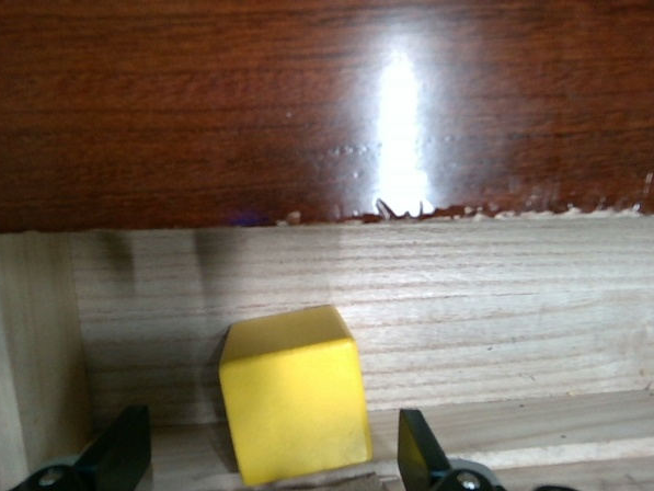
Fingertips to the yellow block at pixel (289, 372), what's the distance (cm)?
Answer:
3 centimetres.
